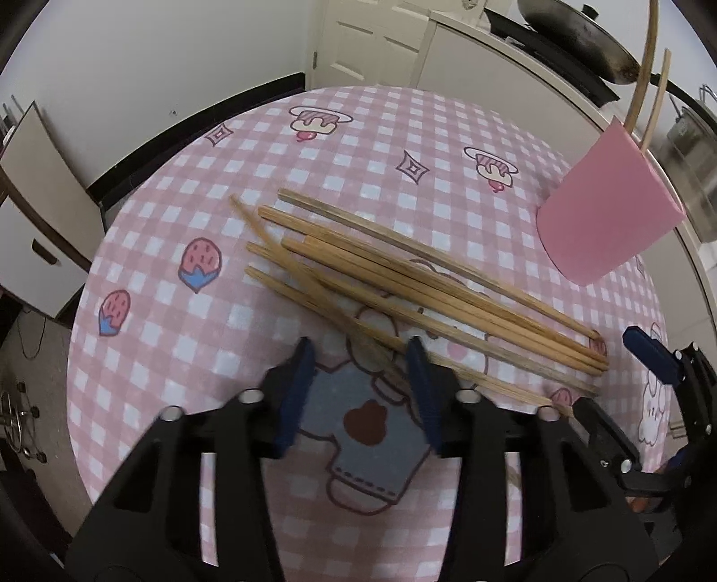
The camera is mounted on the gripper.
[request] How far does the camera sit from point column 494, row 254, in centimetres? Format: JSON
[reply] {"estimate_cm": 16.3}
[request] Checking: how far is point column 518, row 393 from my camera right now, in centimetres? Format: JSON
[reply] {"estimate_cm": 12.7}
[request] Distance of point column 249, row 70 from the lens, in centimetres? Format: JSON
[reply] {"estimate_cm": 103.8}
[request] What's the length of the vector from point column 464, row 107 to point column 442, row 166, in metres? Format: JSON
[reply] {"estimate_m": 0.125}
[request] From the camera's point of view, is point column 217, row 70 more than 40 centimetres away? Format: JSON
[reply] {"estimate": true}
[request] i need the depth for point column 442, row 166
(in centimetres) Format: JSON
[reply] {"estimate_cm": 19.1}
